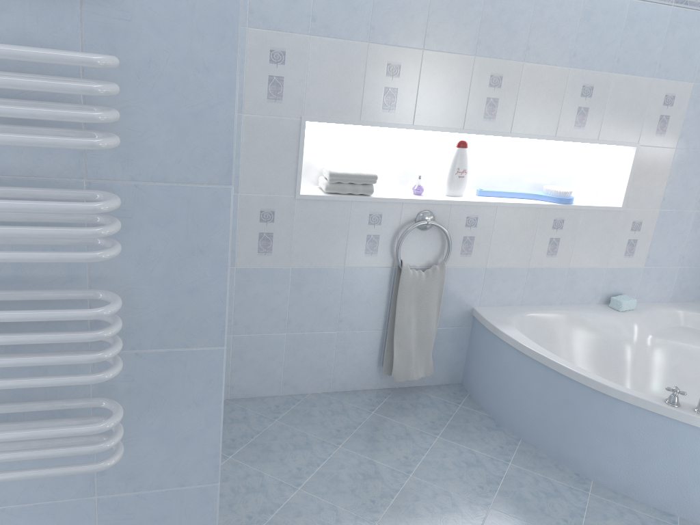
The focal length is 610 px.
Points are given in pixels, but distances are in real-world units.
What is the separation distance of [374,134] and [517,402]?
1433 mm

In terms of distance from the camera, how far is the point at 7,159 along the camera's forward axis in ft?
3.29

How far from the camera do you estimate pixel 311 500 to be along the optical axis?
7.50 feet

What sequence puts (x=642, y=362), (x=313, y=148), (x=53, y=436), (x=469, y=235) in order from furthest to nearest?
(x=642, y=362) → (x=469, y=235) → (x=313, y=148) → (x=53, y=436)

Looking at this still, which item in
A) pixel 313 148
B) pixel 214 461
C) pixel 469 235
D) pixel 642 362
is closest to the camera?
pixel 214 461

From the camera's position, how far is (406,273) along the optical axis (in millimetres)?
2885

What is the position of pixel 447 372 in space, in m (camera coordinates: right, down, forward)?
(0.52, 0.59, 3.24)

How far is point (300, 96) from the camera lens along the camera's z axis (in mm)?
2531

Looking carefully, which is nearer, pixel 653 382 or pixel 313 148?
pixel 313 148

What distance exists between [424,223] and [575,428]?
3.66ft

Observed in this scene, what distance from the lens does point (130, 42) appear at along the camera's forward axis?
3.29ft

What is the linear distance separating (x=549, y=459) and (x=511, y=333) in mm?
579

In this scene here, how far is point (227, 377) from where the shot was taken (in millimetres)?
2856

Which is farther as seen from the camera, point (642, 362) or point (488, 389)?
point (642, 362)

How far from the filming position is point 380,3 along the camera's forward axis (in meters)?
2.51

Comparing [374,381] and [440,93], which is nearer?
[440,93]

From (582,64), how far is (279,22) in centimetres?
146

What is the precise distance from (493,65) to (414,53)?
0.39 m

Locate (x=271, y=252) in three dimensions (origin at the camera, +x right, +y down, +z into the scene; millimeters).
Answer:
(-354, -44, 2717)

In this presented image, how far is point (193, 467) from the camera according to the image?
130cm

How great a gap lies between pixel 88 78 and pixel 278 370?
6.88 feet

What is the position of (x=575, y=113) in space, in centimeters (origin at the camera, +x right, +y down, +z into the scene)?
(110, -72, 295)

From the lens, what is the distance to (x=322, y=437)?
8.80ft
